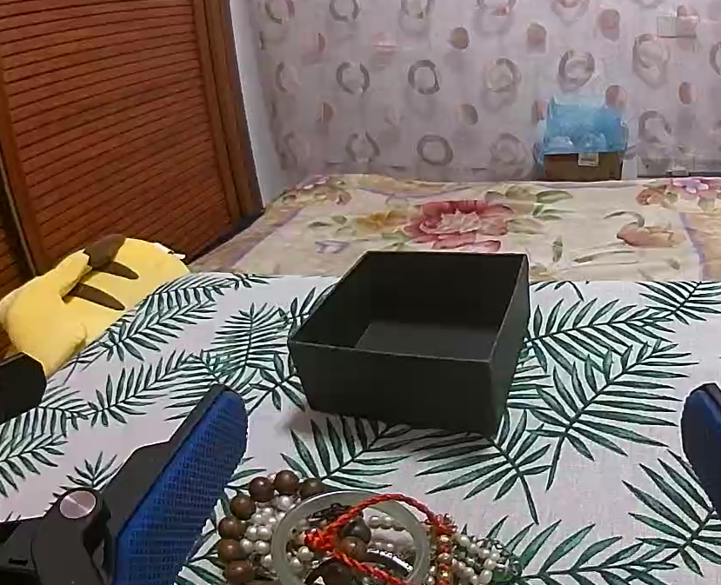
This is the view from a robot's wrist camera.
Is it more than 2 meters from the camera to the floral blanket at (x=512, y=222)? -> no
closest to cam between the wooden wardrobe at (x=34, y=4) and the point at (x=534, y=198)? -> the wooden wardrobe at (x=34, y=4)
Estimate depth: the leaf-print table at (x=686, y=569). I need it in meters. -> about 0.189 meters
What's the distance from my viewpoint to the point at (x=438, y=497) (meters)? -> about 0.272 meters
Determine the distance from the point at (x=662, y=388) to the leaf-print table at (x=686, y=569). I need it in meters. -> about 0.135 meters
Is the point at (x=470, y=335) out past 0.8 meters from the camera? -> no
Which has the larger depth value, the point at (x=662, y=388) or the point at (x=426, y=168)? -> the point at (x=426, y=168)
